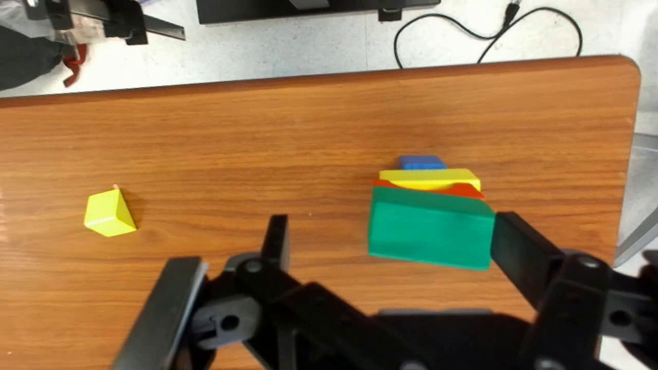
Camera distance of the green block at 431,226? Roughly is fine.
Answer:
193 mm
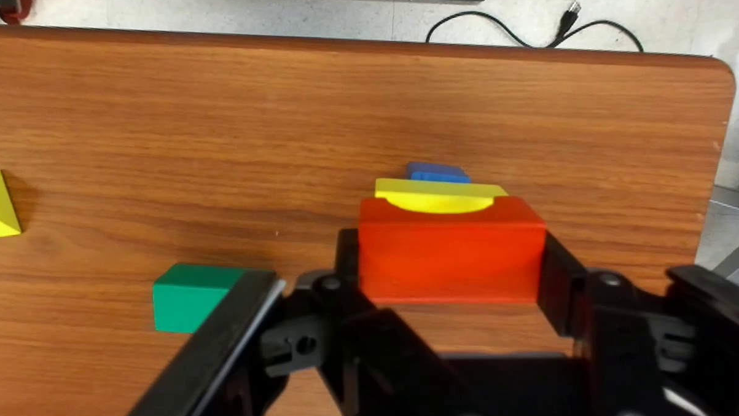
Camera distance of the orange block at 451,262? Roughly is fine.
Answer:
157 mm
